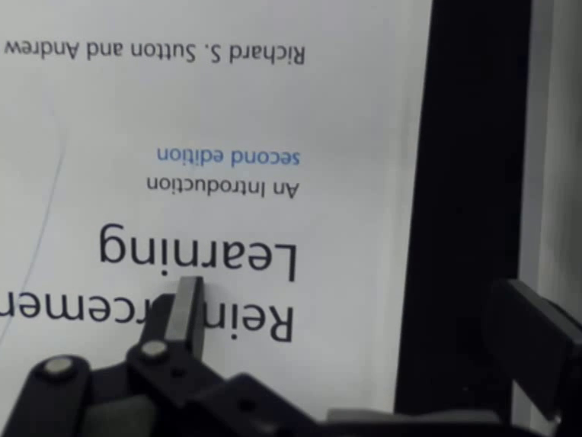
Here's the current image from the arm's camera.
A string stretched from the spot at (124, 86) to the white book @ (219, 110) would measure 1.1 inches.
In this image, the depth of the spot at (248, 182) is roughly 5.9 inches.
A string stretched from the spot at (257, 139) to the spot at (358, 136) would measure 1.1 inches.
